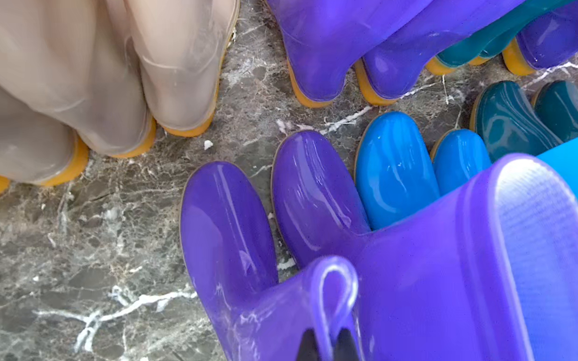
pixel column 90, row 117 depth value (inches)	9.2
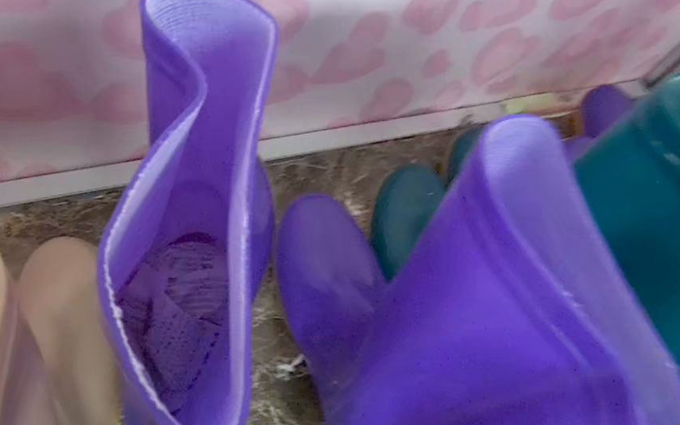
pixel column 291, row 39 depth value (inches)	17.4
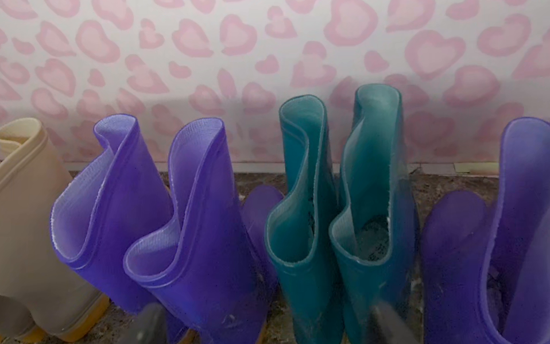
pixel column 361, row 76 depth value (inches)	21.7
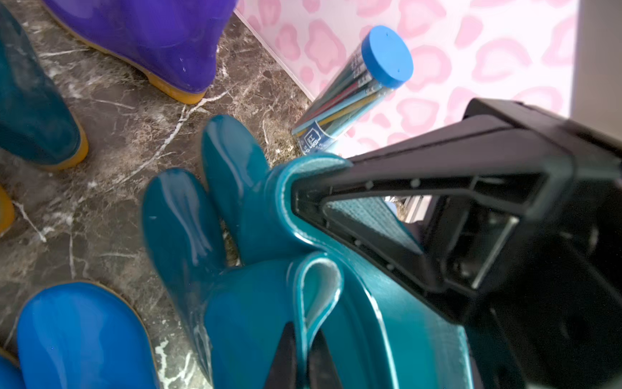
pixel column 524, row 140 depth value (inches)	3.1
